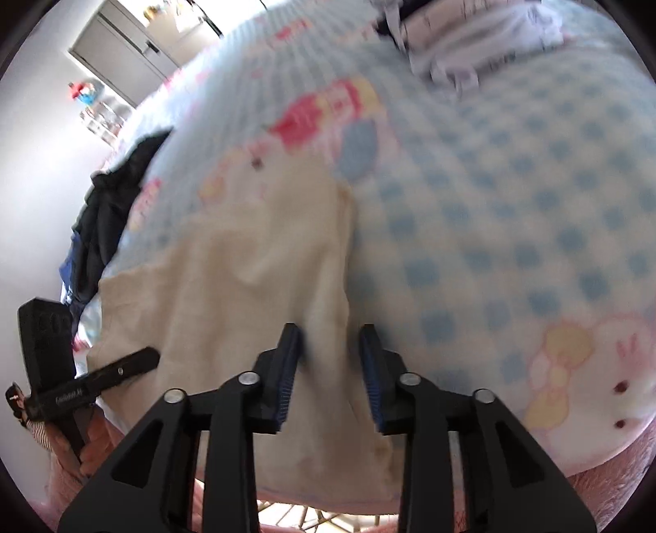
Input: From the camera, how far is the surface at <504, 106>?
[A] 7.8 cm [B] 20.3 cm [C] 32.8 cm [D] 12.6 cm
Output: D
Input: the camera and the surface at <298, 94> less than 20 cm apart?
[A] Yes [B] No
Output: B
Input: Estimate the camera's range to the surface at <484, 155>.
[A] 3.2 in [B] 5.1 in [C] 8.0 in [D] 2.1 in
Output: B
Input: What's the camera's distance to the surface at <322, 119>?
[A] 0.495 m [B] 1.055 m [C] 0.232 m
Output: C
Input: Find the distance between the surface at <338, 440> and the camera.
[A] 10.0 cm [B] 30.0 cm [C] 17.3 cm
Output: A
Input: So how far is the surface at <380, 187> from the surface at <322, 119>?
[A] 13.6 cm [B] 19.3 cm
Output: A
